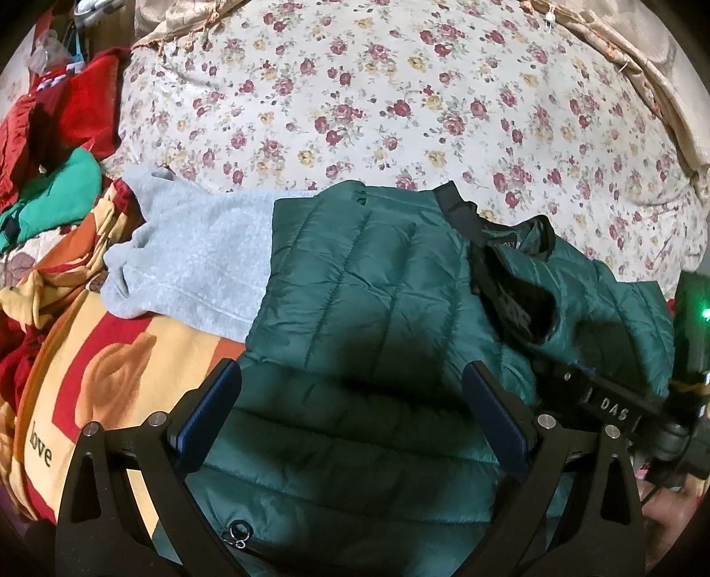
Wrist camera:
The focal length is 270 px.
Between the spot at pixel x=384, y=56 and the spot at pixel x=378, y=402, the lens is nearest to the spot at pixel x=378, y=402.
The picture puts the spot at pixel x=365, y=228 at a depth of 24.9 centimetres.
Looking at the spot at pixel x=266, y=262 and the spot at pixel x=187, y=359, the camera sits closer to the spot at pixel x=187, y=359.
Depth-wise, of the spot at pixel x=416, y=395 and the spot at pixel x=532, y=216, the nearer is the spot at pixel x=416, y=395.
